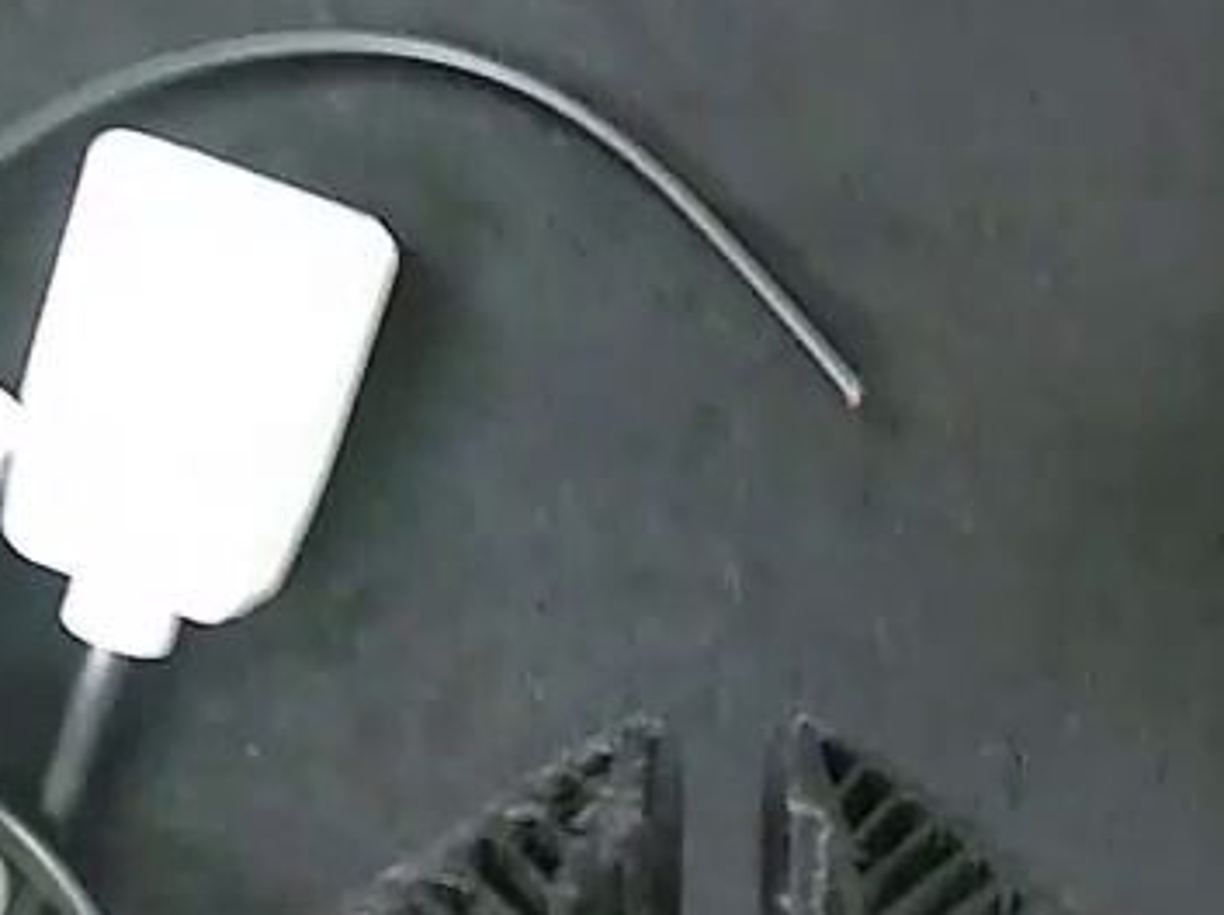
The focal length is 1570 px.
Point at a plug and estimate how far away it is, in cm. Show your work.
Location: (209, 313)
Edge pixels: (97, 647), (255, 173)
Apparent size = √((255 - 97)² + (647 - 173)²) = 500 px
Actual size ≈ 5.6 cm
Distance = focal length · actual size / apparent size = 1570 · 5.6 / 500 = 17.6 cm
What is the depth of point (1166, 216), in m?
0.185
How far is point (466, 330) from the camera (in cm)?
18.9
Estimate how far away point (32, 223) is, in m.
0.190
